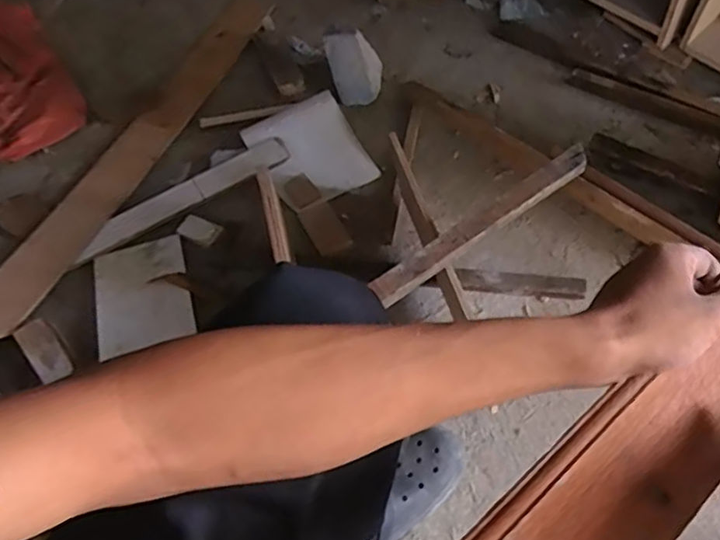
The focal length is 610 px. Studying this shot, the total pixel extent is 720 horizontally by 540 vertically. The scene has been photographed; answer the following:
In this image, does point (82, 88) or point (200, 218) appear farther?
point (82, 88)

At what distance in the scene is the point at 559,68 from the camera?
1178 millimetres

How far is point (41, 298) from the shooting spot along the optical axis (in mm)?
960

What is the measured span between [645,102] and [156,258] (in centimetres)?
91.4

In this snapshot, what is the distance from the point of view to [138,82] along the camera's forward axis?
125.7 cm

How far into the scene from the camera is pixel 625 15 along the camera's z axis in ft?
3.980

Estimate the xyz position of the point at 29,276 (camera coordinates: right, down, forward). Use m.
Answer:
(-0.478, 0.012, 0.975)

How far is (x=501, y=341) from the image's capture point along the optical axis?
314 mm

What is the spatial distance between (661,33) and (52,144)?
114.4cm

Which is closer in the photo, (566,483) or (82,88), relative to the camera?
(566,483)

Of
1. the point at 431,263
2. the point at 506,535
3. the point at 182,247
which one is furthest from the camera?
the point at 182,247

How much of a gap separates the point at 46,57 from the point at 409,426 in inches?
47.71

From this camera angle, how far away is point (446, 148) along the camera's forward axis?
111.9 centimetres

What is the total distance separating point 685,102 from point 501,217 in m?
0.606

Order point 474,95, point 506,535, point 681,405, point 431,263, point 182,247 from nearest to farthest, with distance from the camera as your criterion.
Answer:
point 506,535 < point 681,405 < point 431,263 < point 182,247 < point 474,95

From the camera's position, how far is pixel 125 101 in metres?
1.225

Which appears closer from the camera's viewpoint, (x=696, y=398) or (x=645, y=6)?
(x=696, y=398)

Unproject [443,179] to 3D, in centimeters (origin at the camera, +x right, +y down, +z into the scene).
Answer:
(14.8, -15.6, 104.6)

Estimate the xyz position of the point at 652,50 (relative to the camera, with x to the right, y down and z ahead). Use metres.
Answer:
(0.593, -0.444, 1.169)

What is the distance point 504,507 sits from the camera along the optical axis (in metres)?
0.307

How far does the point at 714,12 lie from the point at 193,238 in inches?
41.39

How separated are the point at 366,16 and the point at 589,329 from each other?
1.169m

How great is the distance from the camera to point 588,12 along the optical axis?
1.244m
